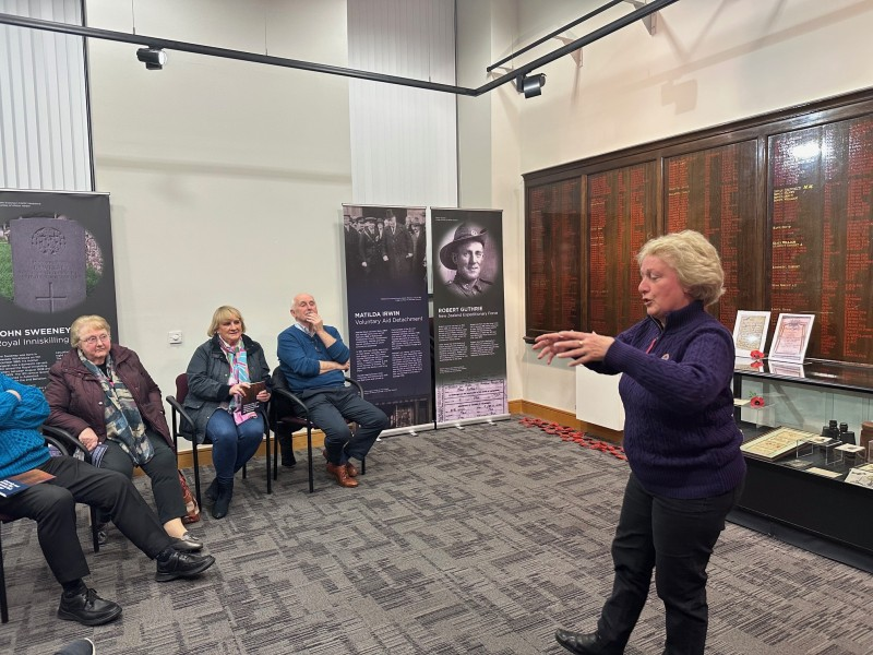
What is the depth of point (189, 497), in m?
3.383
